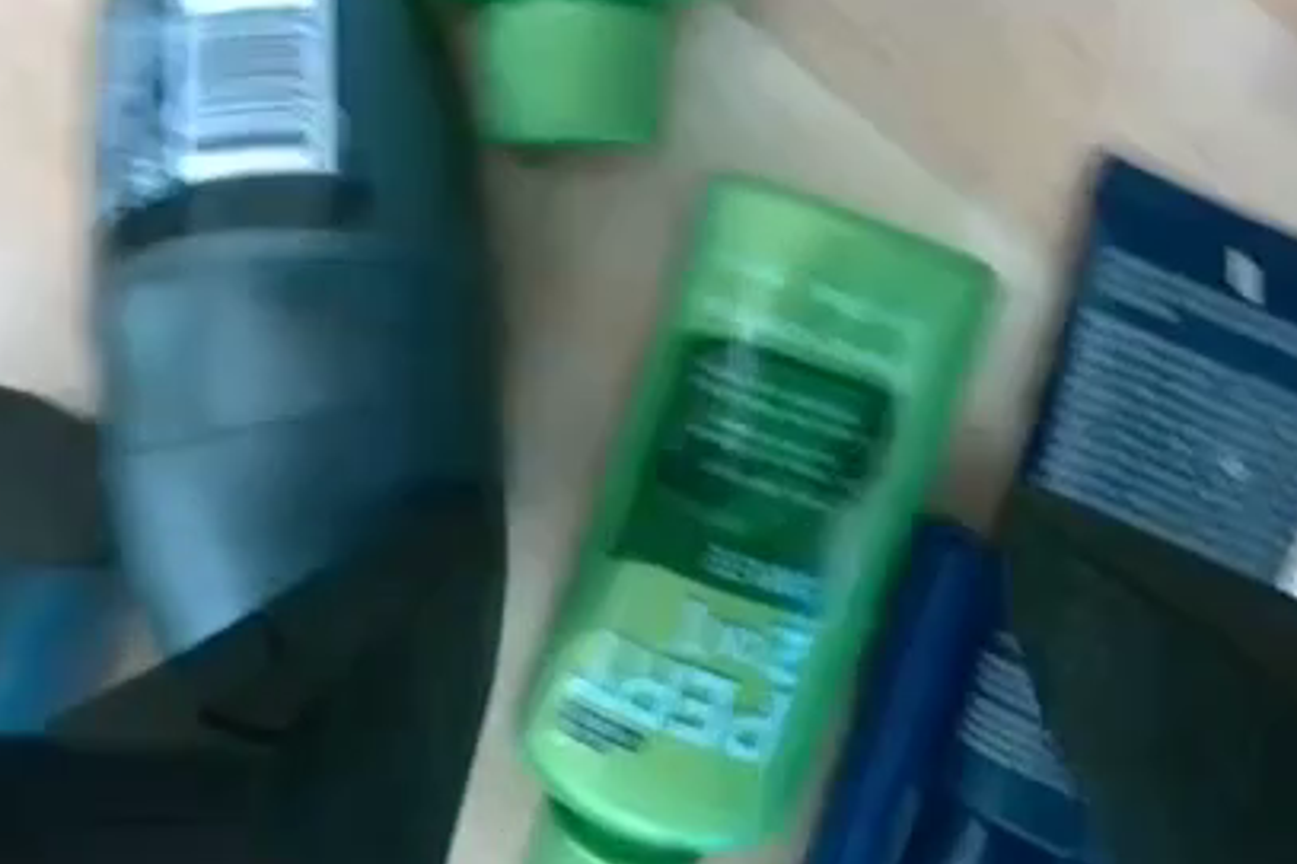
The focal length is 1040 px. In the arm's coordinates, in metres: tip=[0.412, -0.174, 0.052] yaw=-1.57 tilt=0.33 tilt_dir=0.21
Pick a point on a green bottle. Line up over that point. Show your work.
Green bottle: pixel (737, 530)
Spot straight below the gripper: (759, 507)
Offset right in the image: about -0.003 m
Offset up in the image: about -0.003 m
Image right, in the arm's axes = (cos(yaw), sin(yaw)) = (cos(-1.57), sin(-1.57)) = (0.001, -1.000)
Image up, in the arm's axes = (-sin(yaw), cos(yaw)) = (1.000, 0.001)
Move = offset right * image right + offset up * image up = -0.003 * (0.001, -1.000) + (-0.003) * (1.000, 0.001) = (-0.003, 0.003) m
Goal = tip + move = (0.412, -0.174) + (-0.003, 0.003) = (0.409, -0.171) m
Length of the move = sqrt((-0.003)^2 + 0.003^2) = 0.004 m
Lined up to begin with (within 0.02 m)? 0.004 < 0.02, so yes
